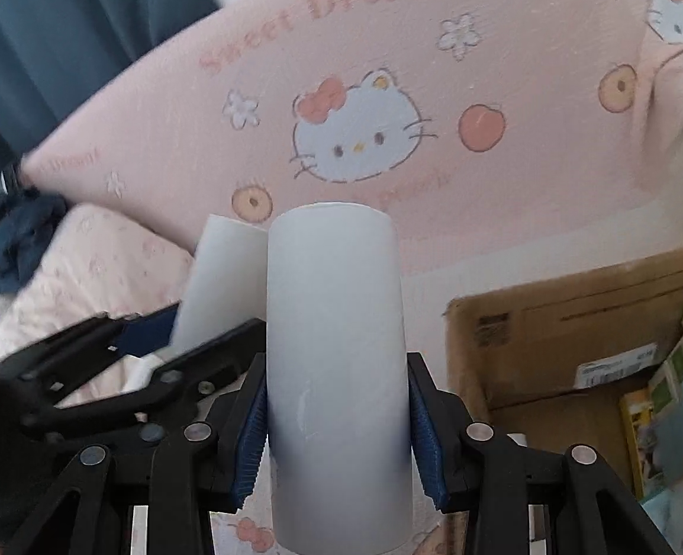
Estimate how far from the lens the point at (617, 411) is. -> 25.0 centimeters
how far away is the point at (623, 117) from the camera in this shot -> 35.1 centimeters
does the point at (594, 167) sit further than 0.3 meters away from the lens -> yep
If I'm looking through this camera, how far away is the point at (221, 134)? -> 49.3 centimeters
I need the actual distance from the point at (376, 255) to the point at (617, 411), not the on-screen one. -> 31.4 centimeters
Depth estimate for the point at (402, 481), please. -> 9.1 centimeters
